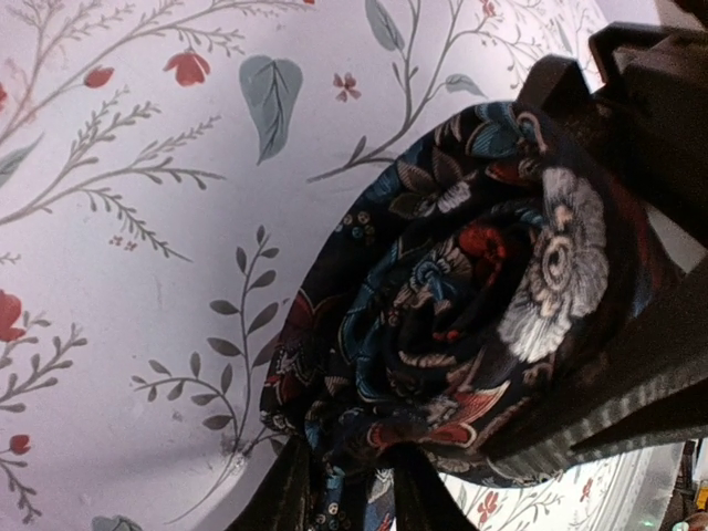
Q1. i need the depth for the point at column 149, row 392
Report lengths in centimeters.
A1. About 7.7cm

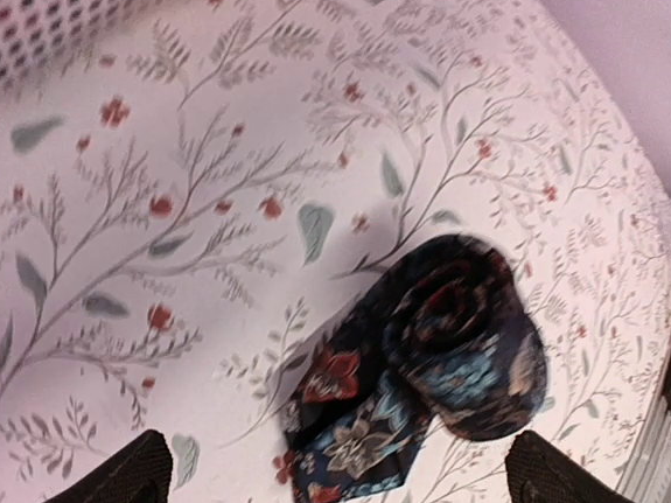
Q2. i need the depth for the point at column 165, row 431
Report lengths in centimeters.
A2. About 15.6cm

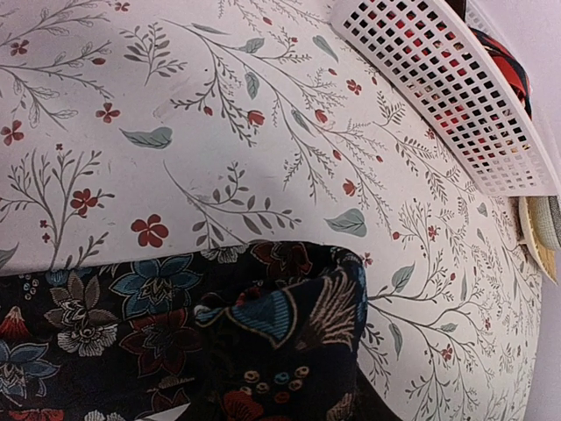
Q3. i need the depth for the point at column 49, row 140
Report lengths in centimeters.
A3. About 11.6cm

